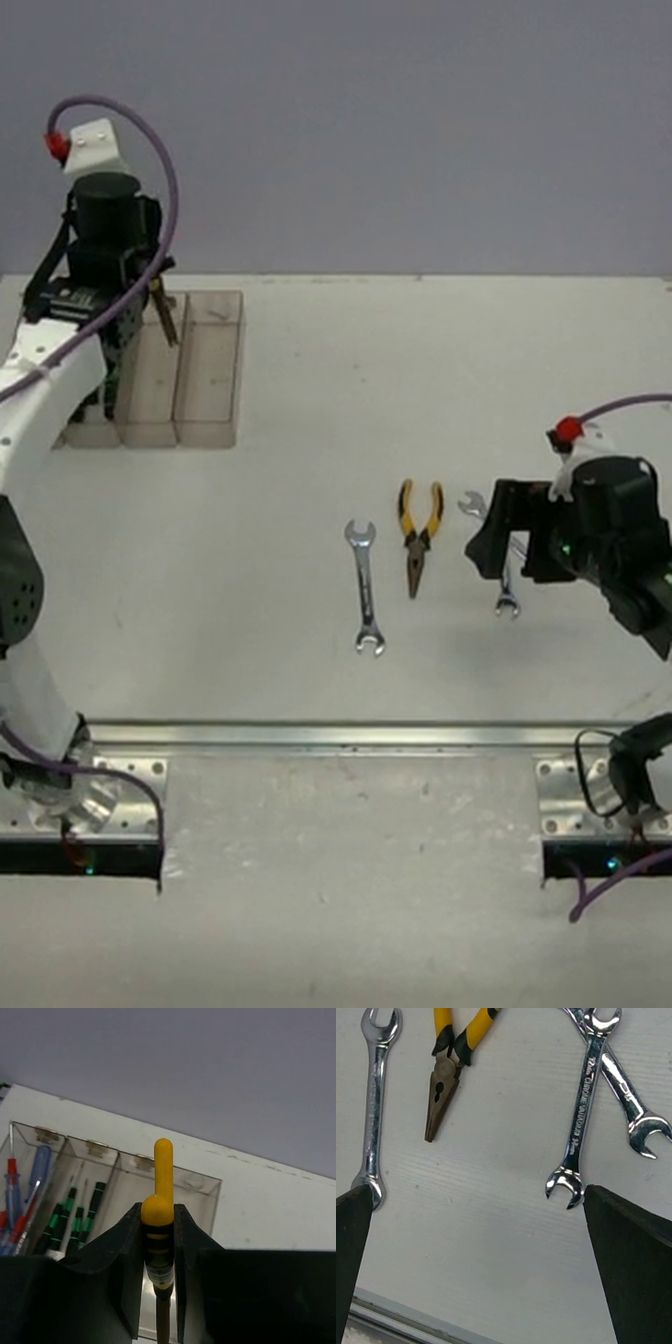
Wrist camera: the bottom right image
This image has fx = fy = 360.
Query: The single silver wrench near 375,1100: left or right of the hand? Answer in a sentence.
Result: I'd say left.
Query: In the approach direction, what's the distance between the fingertips and the single silver wrench near 375,1100? I need it in cm. No need to be exact. Tell me briefly.
Result: Roughly 16 centimeters ahead of the tips.
